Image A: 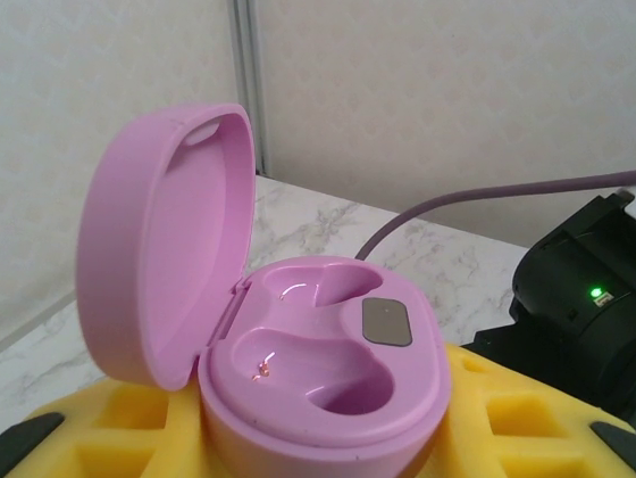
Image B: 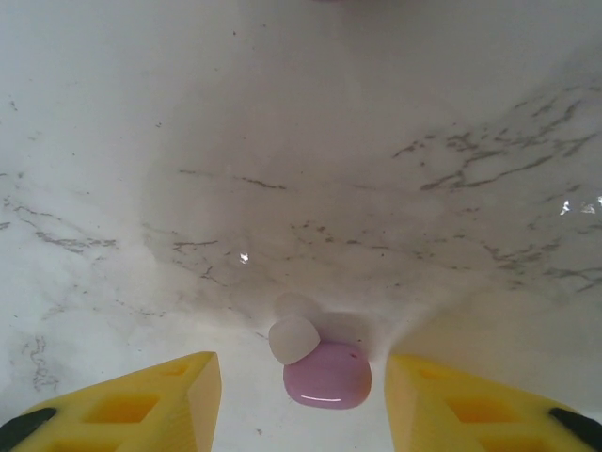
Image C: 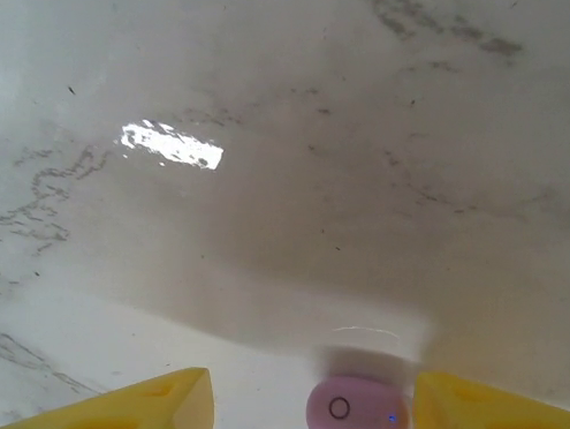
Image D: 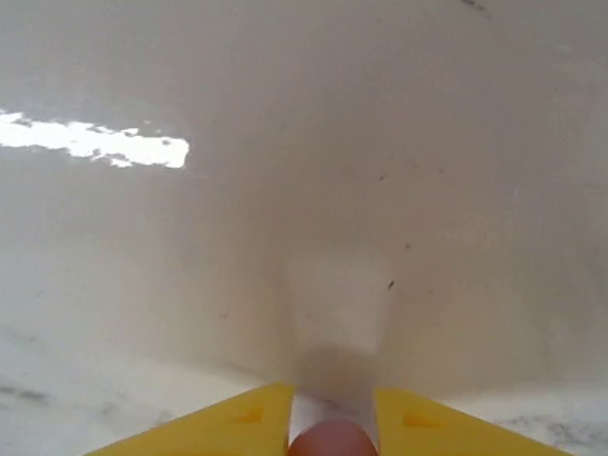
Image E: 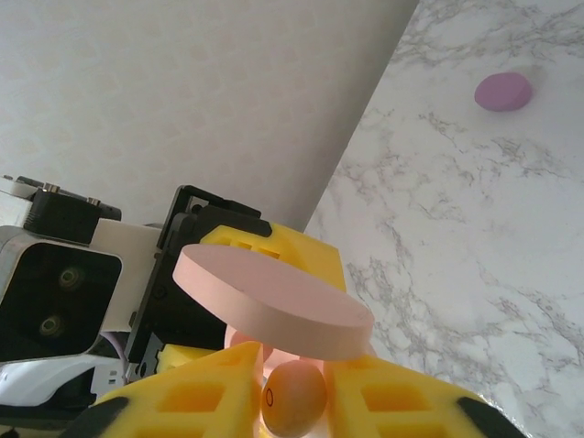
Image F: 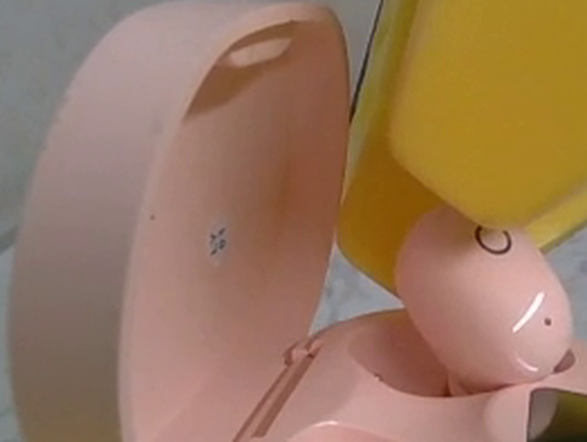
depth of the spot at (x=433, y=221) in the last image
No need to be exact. 9 centimeters
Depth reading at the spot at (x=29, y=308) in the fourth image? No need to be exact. 9 centimeters
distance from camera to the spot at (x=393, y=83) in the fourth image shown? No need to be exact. 7 centimeters
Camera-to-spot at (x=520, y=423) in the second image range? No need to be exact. 6 centimeters
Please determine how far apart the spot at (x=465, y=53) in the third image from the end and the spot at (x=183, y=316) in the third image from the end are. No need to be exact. 6 centimeters
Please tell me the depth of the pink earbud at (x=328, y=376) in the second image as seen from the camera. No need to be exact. 9 centimeters
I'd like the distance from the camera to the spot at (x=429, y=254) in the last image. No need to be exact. 8 centimeters
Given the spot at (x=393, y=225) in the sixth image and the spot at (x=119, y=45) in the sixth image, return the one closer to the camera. the spot at (x=119, y=45) in the sixth image
